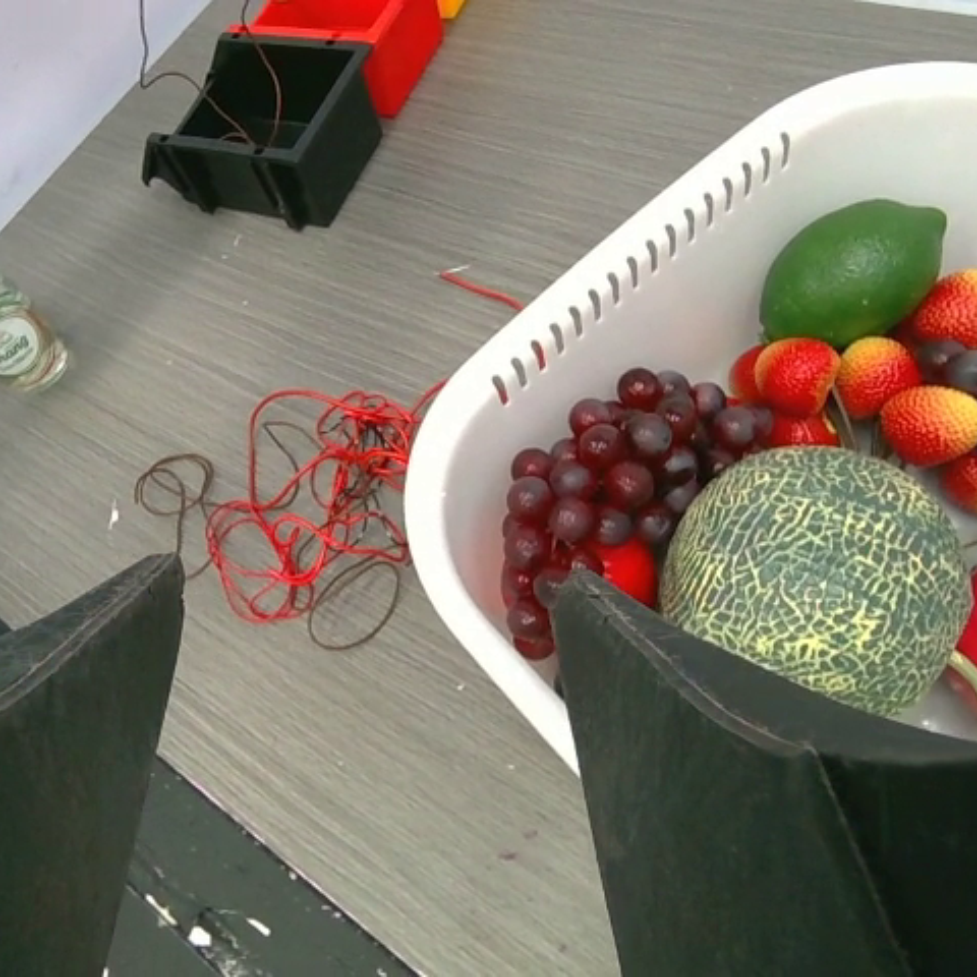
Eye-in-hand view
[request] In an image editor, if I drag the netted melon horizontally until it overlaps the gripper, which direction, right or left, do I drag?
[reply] left
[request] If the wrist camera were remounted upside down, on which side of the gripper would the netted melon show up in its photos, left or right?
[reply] left
